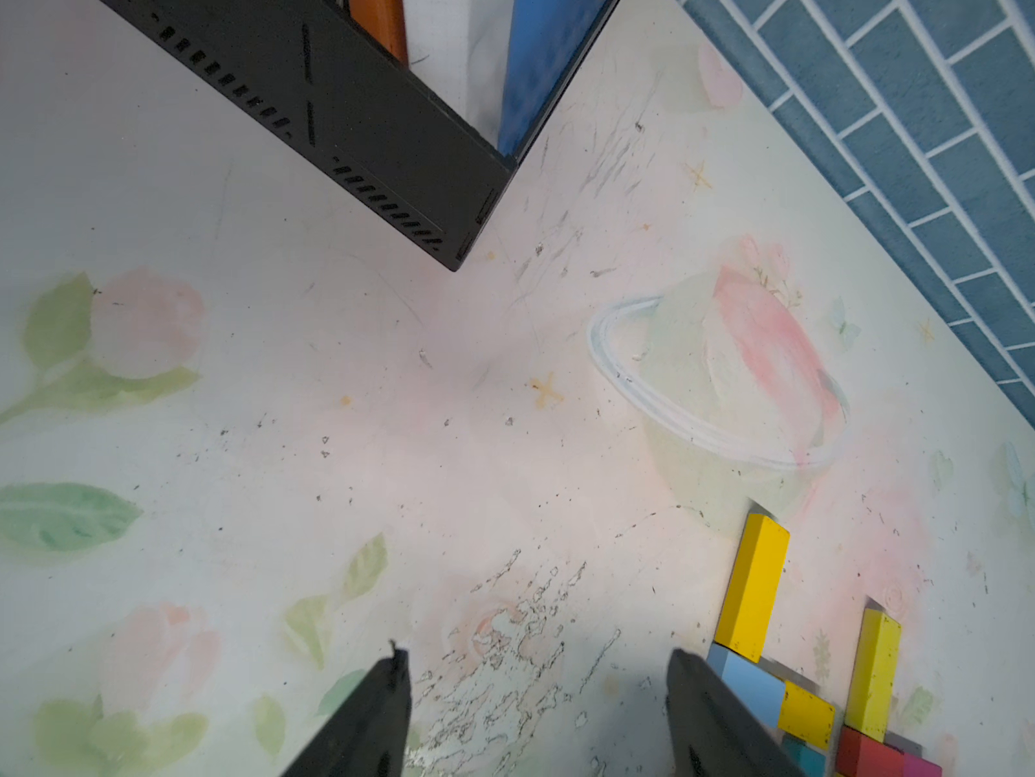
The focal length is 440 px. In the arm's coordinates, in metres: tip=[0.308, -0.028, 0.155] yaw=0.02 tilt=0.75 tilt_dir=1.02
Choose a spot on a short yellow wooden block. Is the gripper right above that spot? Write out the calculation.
Short yellow wooden block: pixel (765, 538)
Going straight down, the gripper lands at: (413, 554)
Gap right in the picture ≈ 0.242 m
Gap up in the picture ≈ -0.004 m
Picture right, in the arm's axes = (cos(yaw), sin(yaw)) = (cos(0.02), sin(0.02)) = (1.000, 0.020)
Picture up, in the arm's axes = (-sin(yaw), cos(yaw)) = (-0.020, 1.000)
Move = gap right * picture right + gap up * picture up = 0.242 * (1.000, 0.020) + (-0.004) * (-0.020, 1.000) = (0.242, 0.001) m
New position = tip + move = (0.308, -0.028) + (0.242, 0.001) = (0.550, -0.027) m
Length of the move = sqrt(0.242^2 + 0.001^2) = 0.242 m
Lined up (within 0.02 m)? 0.242 >= 0.02, so no
